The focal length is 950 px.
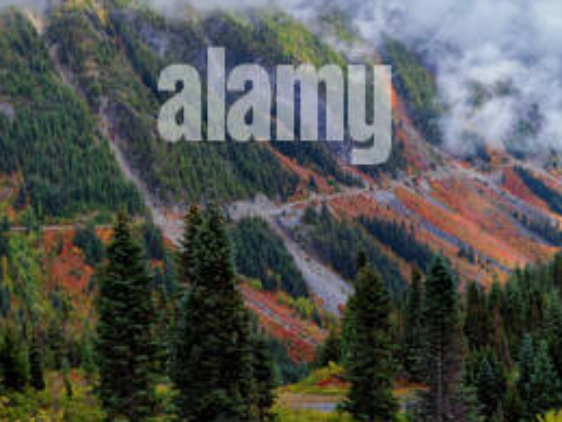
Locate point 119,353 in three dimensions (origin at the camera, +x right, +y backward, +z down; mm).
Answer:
(-7037, -41604, 6239)

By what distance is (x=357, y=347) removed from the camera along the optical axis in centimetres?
5436

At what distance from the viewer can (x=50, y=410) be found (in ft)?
178

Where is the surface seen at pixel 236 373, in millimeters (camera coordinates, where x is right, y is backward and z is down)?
(-1860, -40636, 6924)

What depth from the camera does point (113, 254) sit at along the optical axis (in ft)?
135

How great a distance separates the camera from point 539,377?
6354 centimetres

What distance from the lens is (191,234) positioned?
3995 centimetres

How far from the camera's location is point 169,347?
44115mm

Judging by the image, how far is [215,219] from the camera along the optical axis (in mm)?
38580

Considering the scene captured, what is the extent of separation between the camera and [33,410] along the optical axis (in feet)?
174

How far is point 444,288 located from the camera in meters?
55.4
